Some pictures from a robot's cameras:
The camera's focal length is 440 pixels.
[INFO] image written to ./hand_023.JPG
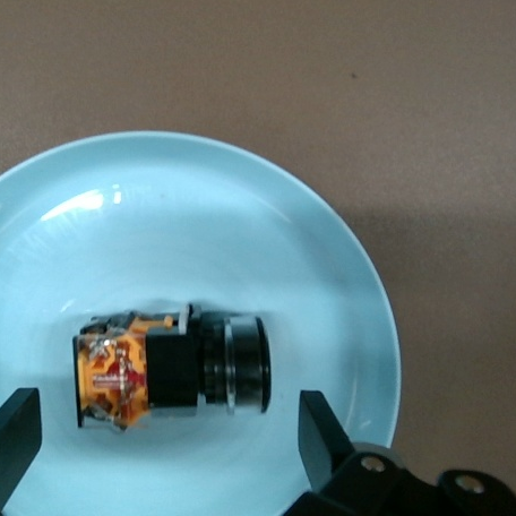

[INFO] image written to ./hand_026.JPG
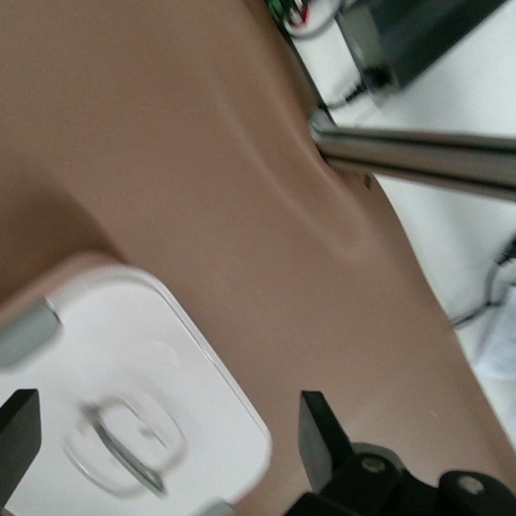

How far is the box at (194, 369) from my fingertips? roughly 26.8 cm
